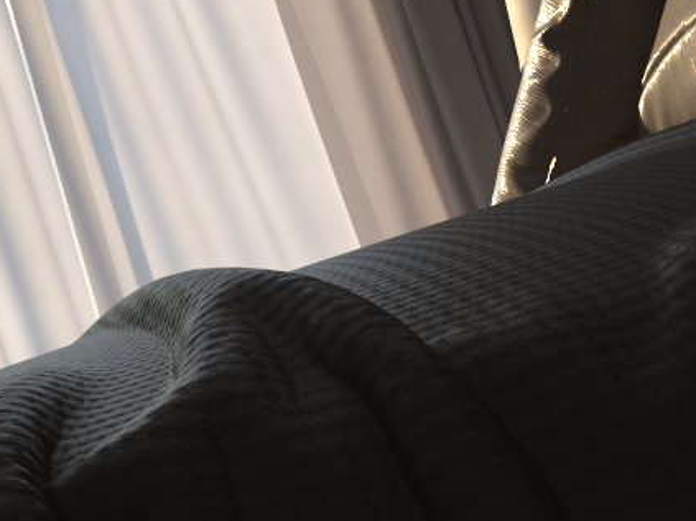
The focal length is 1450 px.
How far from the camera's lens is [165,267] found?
3728 mm

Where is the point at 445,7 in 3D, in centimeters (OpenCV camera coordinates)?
(27, -70, 394)

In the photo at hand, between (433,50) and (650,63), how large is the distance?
2539 mm

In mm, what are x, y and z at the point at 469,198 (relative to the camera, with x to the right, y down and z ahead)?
(323, -166, 3817)

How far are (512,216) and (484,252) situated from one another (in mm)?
75

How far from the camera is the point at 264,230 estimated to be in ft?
12.4

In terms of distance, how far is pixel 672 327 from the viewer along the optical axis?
40 cm

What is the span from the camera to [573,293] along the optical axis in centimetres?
43

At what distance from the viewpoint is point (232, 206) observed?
375cm

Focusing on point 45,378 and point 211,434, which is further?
point 45,378

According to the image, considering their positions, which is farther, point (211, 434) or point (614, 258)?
point (614, 258)

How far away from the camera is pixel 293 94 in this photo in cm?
386

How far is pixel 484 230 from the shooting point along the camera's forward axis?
0.57 m

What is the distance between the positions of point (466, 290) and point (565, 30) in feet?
3.88

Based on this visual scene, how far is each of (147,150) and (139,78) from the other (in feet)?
0.65

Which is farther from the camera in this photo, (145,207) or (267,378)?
(145,207)

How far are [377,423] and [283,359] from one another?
1.9 inches

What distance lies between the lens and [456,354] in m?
0.41

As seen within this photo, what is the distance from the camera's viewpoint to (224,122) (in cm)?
381

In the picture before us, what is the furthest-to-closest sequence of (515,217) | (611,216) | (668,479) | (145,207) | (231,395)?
(145,207)
(515,217)
(611,216)
(231,395)
(668,479)

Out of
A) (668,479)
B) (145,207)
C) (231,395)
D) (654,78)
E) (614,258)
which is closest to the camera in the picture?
(668,479)

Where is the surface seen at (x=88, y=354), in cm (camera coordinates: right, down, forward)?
(-10, 4, 56)

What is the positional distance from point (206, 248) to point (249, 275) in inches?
128
